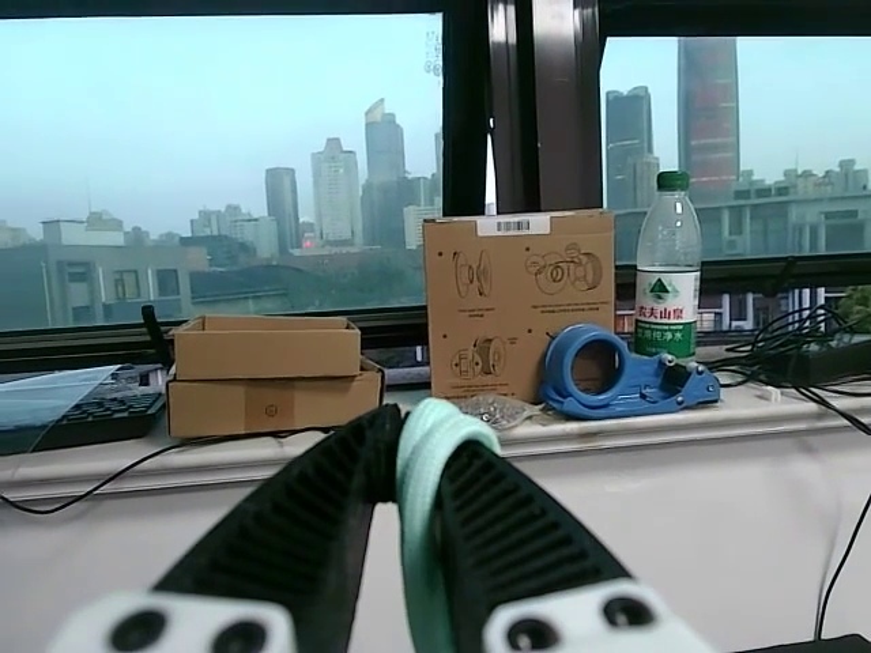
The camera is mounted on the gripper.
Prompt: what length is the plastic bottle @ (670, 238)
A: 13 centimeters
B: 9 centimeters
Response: A

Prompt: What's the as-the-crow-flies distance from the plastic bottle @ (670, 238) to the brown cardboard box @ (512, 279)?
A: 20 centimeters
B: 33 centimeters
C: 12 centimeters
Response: C

